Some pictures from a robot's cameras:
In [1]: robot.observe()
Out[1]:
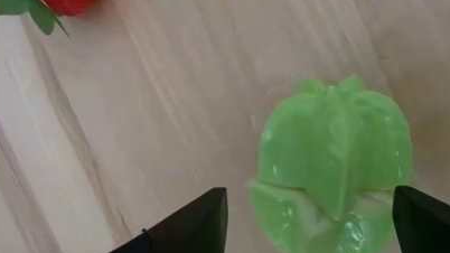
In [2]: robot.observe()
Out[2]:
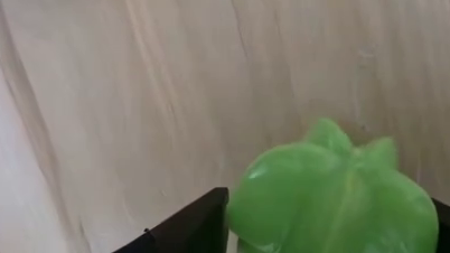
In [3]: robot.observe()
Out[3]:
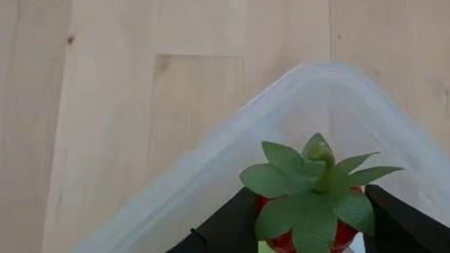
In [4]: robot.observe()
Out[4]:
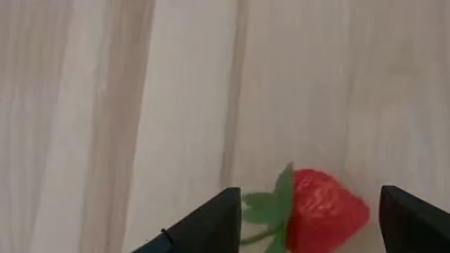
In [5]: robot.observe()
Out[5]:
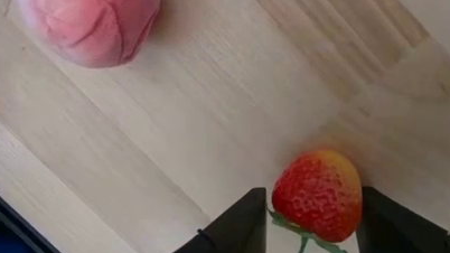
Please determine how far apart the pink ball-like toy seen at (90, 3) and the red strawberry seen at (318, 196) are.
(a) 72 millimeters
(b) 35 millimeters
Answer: (a) 72 millimeters
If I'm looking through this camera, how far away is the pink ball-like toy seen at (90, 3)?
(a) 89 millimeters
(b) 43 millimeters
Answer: (a) 89 millimeters
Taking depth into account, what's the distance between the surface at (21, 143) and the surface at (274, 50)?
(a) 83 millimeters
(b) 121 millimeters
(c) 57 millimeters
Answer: (b) 121 millimeters
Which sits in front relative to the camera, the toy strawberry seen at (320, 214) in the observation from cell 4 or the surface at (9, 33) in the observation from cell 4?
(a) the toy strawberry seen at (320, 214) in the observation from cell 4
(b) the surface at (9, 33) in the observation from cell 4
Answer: (a) the toy strawberry seen at (320, 214) in the observation from cell 4
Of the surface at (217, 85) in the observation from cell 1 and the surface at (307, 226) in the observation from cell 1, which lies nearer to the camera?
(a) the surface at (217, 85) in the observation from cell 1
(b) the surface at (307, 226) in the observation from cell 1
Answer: (b) the surface at (307, 226) in the observation from cell 1
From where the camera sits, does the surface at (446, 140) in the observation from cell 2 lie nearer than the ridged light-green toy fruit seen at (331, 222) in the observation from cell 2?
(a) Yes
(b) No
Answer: (b) No
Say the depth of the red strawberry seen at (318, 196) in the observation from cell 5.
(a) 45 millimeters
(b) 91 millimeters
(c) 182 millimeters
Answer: (b) 91 millimeters
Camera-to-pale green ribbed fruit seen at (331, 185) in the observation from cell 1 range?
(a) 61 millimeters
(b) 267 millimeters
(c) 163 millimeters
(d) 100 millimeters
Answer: (d) 100 millimeters
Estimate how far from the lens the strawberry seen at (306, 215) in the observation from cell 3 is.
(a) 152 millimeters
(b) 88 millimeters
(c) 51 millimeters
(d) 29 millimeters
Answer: (b) 88 millimeters
